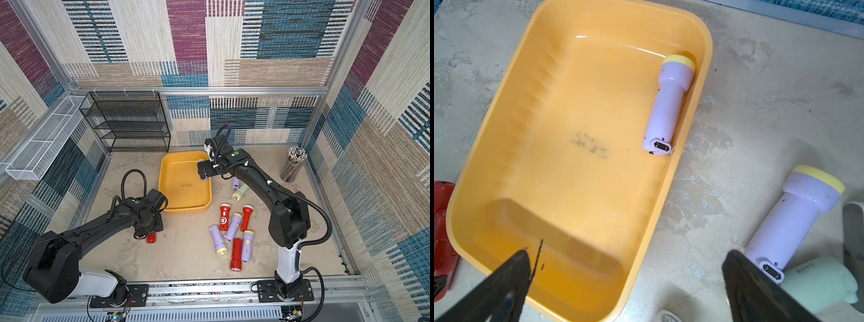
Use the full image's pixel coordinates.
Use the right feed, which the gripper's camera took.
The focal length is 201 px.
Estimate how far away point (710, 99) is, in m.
0.288
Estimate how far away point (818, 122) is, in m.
0.257
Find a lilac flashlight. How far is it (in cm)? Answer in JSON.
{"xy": [670, 98], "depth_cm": 26.6}
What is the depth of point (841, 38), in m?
0.270
